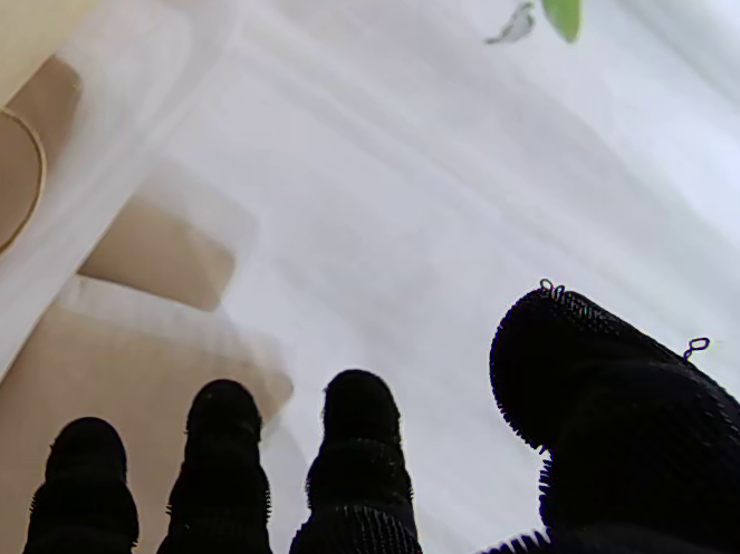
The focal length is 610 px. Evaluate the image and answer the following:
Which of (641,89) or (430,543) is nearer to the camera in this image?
(430,543)

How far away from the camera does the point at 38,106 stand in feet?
1.750

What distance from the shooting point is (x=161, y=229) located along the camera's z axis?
571 mm

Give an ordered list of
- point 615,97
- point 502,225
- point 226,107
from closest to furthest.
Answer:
1. point 226,107
2. point 502,225
3. point 615,97

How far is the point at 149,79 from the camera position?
1.980 ft

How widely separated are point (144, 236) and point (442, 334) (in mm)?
338

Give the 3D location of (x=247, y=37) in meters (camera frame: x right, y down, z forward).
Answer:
(-0.139, -0.277, 0.676)

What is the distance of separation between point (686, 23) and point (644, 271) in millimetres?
454

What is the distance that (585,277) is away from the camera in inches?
32.34

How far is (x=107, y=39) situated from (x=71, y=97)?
0.084 meters

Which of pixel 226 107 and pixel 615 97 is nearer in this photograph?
pixel 226 107

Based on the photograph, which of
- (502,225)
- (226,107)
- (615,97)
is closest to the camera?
(226,107)

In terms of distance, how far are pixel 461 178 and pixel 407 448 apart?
32.1 cm

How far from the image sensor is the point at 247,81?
2.171ft

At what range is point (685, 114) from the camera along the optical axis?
995mm

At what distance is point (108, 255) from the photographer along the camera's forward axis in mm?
537

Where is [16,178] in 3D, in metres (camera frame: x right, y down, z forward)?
(-0.324, -0.090, 0.504)

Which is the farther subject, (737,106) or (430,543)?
(737,106)

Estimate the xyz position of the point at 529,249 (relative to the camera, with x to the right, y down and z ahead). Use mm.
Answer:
(181, -35, 794)

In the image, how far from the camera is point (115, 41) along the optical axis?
594 millimetres

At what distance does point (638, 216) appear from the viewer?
2.923 ft

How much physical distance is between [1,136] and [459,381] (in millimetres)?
531

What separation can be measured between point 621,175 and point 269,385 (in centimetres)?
56.9
